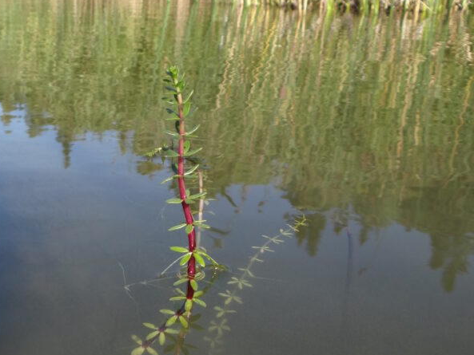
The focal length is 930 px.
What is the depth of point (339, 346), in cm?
64.9
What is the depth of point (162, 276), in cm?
74.2
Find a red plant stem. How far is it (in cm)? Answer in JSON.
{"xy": [183, 197], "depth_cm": 74.3}
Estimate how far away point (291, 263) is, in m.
0.761
